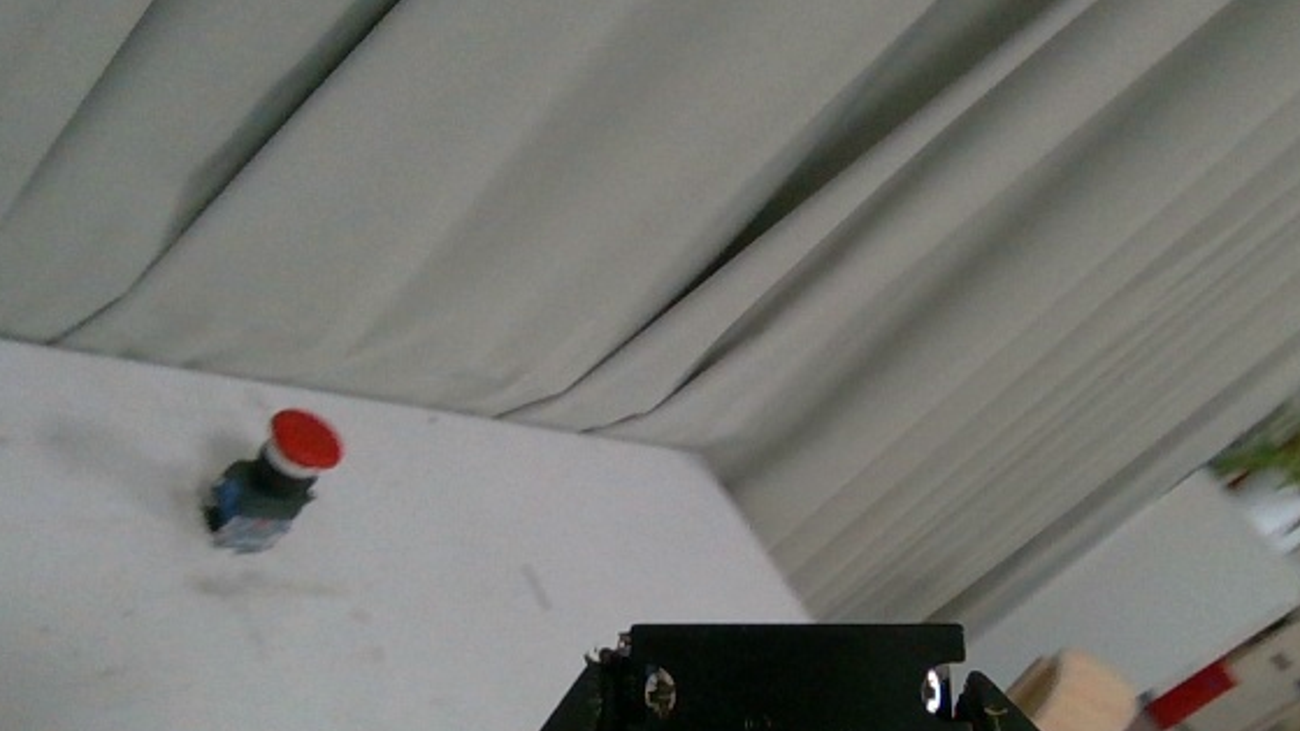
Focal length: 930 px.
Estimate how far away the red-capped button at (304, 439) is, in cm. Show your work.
Real size: about 3.7 cm
Endpoints: (278, 413), (332, 467)
Apparent size = sqrt((332 - 278)^2 + (467 - 413)^2) = 76 px
Distance = focal length * real size / apparent size = 930 * 3.7 / 76 = 45.3 cm
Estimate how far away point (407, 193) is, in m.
0.480
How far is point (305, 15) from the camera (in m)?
0.368
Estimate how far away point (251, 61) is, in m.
0.374
